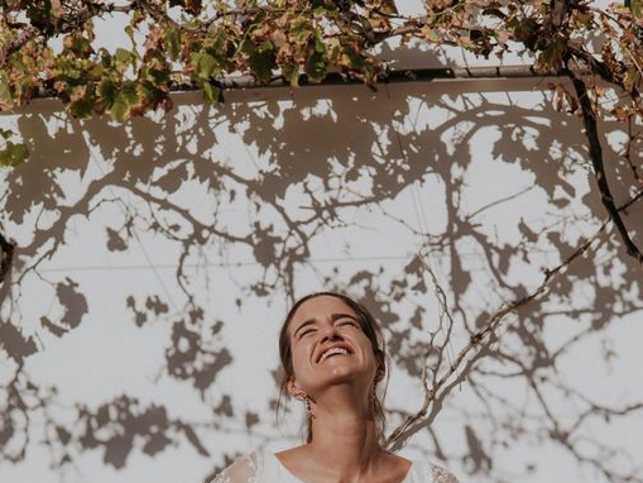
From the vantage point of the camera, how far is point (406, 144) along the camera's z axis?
3.70 meters

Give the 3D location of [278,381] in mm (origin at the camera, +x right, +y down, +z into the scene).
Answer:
(-163, 529, 3646)

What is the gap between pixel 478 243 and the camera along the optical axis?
12.1 feet

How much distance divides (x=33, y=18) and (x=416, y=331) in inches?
69.1

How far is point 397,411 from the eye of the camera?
11.9 ft

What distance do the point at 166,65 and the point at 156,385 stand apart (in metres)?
1.21

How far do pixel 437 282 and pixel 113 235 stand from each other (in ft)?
4.13

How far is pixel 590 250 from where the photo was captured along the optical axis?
3.67 metres

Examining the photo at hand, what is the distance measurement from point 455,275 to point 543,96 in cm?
77

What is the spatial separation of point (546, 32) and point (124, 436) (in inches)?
83.0

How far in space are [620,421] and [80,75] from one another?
91.5 inches

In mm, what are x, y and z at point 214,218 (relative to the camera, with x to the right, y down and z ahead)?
(-413, -90, 3705)

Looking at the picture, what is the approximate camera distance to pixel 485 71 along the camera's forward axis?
12.0ft

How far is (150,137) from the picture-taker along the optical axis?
3.72 m

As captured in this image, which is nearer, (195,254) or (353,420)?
(353,420)

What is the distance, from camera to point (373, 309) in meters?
3.65

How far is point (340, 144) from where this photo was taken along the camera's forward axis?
12.2 ft

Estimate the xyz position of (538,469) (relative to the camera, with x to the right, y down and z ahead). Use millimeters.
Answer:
(810, 850, 3594)

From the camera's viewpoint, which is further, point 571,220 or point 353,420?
point 571,220

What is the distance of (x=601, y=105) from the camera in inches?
143
